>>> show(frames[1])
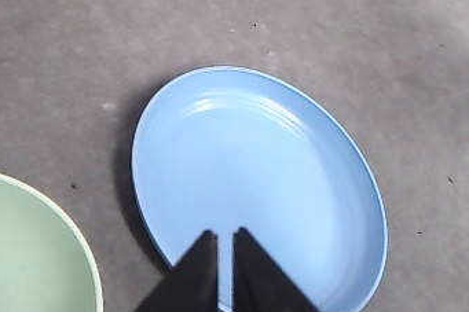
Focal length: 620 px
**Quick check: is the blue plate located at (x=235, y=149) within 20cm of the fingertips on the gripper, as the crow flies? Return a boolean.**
false

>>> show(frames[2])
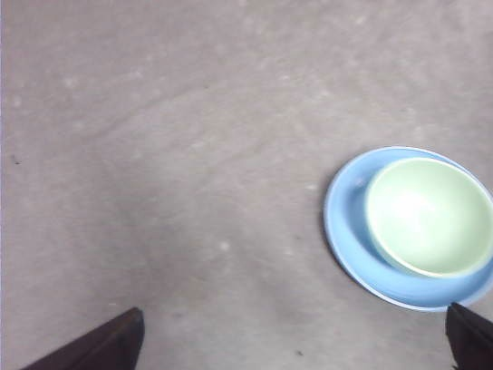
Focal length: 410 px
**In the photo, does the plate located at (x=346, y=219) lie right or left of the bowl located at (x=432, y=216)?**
left

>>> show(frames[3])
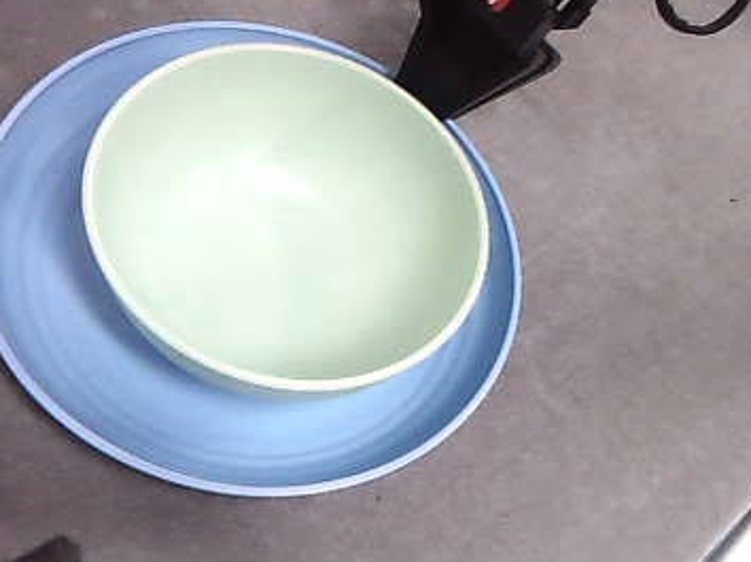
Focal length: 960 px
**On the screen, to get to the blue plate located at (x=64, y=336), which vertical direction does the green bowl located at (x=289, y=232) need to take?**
down

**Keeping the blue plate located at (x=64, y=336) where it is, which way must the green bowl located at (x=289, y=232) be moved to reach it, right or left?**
left

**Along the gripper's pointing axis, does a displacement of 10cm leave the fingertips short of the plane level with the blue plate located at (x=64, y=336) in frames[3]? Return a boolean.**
true

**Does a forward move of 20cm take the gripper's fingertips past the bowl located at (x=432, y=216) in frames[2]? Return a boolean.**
false

